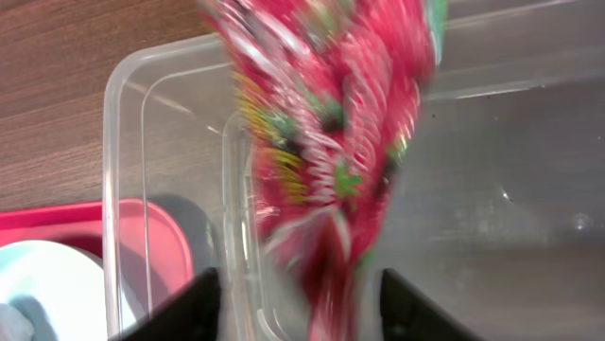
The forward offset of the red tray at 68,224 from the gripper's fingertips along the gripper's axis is 12.8 centimeters.
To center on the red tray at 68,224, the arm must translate left.
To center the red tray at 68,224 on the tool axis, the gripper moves 18.4 centimeters to the left and 6.8 centimeters down.
